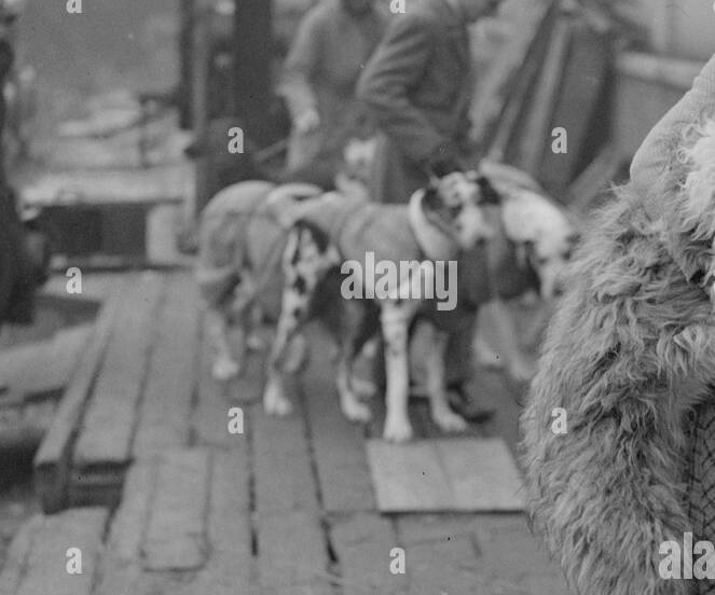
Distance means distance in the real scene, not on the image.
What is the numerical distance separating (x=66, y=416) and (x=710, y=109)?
501 cm

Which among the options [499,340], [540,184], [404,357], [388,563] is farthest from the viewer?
[540,184]

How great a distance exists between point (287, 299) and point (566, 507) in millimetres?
4795

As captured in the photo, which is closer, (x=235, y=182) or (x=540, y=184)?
(x=235, y=182)

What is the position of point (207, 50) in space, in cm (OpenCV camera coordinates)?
(-111, -183, 1439)

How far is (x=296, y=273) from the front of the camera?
8699mm

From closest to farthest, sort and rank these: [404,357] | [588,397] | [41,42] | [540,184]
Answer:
[588,397]
[404,357]
[540,184]
[41,42]

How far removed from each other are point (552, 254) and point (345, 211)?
3.24 feet

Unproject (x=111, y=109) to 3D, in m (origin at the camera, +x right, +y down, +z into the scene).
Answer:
(-2.79, -2.13, 22.06)

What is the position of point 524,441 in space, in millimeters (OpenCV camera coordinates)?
(363, 313, 4191)

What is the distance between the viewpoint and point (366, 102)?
854 cm

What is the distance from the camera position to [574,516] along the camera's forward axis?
3976 millimetres

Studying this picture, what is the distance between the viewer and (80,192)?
15.6m

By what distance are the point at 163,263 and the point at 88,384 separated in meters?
3.87

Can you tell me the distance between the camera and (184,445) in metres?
8.16

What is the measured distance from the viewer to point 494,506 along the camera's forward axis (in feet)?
23.7

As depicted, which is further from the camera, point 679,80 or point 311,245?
point 679,80

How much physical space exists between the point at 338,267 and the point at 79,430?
1.36 m

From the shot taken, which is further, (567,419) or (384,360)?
(384,360)

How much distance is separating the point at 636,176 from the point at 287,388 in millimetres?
5072

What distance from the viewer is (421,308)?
27.3 feet

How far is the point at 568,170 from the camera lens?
13.9 meters

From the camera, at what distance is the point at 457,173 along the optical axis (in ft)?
27.3
